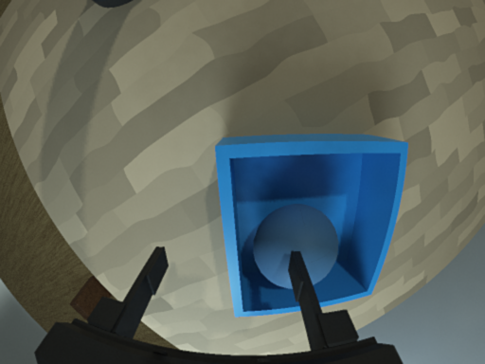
sideways and vertical correction to aim the gripper at the ball at <295, 236>? Answer: 0.044 m to the right and 0.010 m up
How far is the bin at <320, 185> from where the fingertips are? Answer: 0.110 m
In which direction and by how much should the end effector translate sideways to align with the spot at pixel <468, 154>? Answer: 0.346 m to the right
Relative to my fingertips, how far to the side is the spot at pixel <299, 117>? Answer: 0.057 m to the right
Work out how far left or right the spot at pixel <78, 45> is from the claw. Answer: 0.165 m to the left
